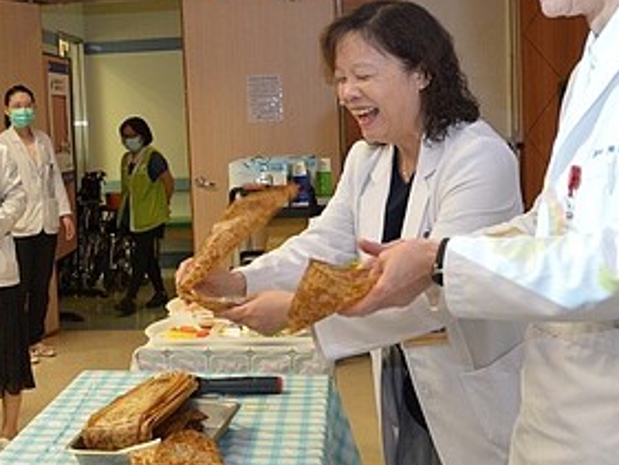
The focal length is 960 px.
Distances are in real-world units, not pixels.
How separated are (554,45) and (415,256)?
4167mm

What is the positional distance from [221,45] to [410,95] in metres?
4.27

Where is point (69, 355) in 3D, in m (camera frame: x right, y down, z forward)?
(-1.37, 0.70, 5.39)

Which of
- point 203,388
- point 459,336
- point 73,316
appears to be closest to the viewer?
point 459,336

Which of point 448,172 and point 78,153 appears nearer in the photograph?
point 448,172

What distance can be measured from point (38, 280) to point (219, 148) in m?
1.45

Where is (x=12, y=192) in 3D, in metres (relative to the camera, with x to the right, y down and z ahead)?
(-1.20, -0.16, 3.78)

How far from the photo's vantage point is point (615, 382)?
1.13 meters

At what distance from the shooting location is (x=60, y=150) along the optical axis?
6.69m

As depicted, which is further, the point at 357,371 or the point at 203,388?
the point at 357,371

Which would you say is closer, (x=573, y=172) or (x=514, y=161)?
(x=573, y=172)

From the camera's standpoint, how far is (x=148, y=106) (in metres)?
9.40

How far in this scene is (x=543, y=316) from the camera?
3.39 ft

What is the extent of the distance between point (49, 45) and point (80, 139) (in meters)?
1.64

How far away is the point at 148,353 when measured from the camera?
263 centimetres

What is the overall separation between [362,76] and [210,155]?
4.27 meters

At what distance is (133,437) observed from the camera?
1.59 metres

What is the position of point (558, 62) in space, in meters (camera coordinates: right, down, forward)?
(1.26, -0.87, 5.06)

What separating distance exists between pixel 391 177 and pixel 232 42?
4.15 metres

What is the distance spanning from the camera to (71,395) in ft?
6.72

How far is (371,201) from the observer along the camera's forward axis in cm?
197

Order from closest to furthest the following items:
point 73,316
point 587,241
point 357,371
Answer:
point 587,241 < point 357,371 < point 73,316

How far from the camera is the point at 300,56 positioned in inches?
232
